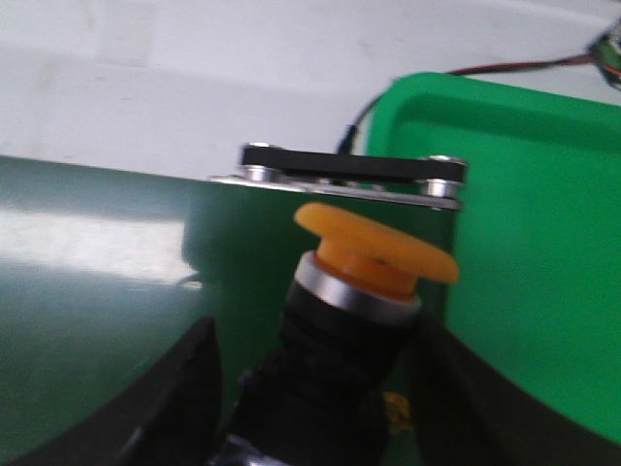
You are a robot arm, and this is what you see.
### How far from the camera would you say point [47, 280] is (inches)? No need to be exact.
8 in

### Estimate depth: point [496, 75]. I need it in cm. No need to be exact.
33 cm

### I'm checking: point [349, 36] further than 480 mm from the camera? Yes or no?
no

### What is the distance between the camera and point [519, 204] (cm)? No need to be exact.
33 cm

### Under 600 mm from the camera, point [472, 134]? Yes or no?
yes

